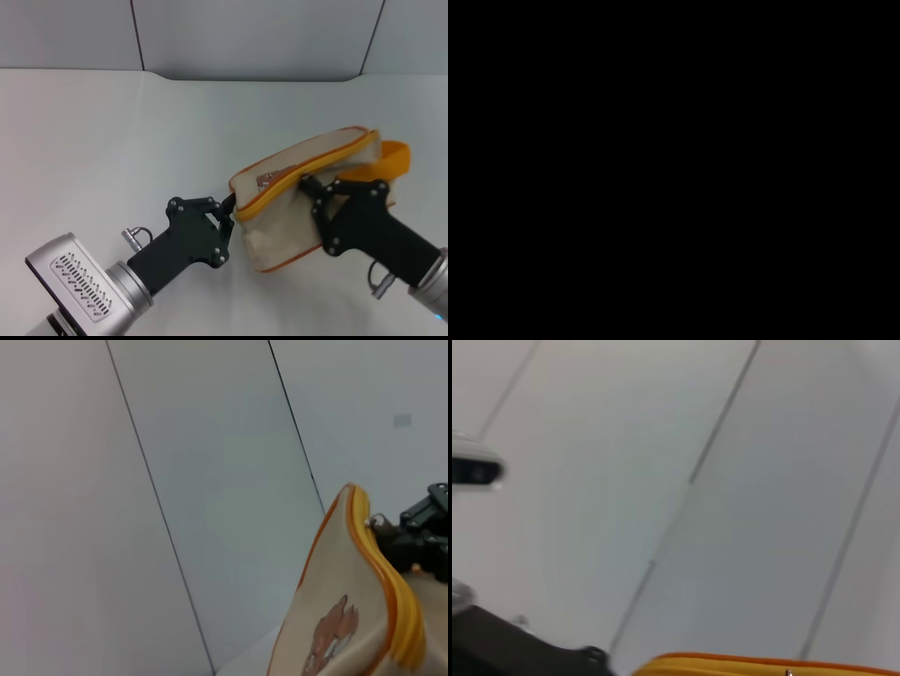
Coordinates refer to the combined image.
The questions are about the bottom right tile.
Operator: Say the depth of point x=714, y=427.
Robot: around 96.9 cm
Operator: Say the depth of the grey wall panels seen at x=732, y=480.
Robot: around 86.9 cm
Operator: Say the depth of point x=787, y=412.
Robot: around 83.8 cm
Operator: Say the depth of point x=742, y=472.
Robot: around 85.7 cm
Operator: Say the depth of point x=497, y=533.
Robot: around 74.7 cm
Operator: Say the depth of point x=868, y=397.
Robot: around 72.1 cm
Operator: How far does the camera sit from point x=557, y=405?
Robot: around 77.5 cm
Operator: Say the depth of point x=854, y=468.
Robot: around 68.1 cm
